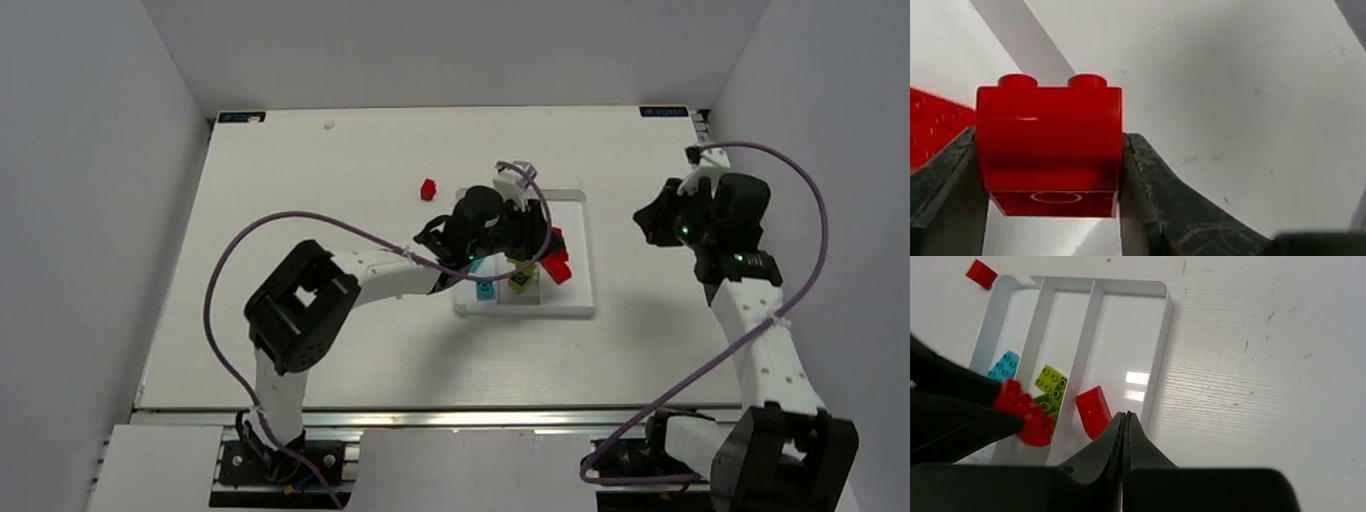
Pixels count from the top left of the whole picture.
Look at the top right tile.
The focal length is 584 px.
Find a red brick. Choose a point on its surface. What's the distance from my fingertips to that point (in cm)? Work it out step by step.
Where the fingertips would meet: at (1054, 145), depth ≈ 14.9 cm
Red brick: at (1048, 142), depth ≈ 12.2 cm
Forward = object depth - fingertip depth = 12.2 - 14.9 = -2.7 cm
Right of the fingertips ≈ 0.0 cm
Down from the fingertips ≈ -0.4 cm
Total distance = √(forward² + right² + down²) = √((-2.7)² + 0.0² + (-0.4)²) = 2.7 cm
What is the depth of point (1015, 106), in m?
0.12
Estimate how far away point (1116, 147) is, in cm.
12.4
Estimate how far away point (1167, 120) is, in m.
0.34
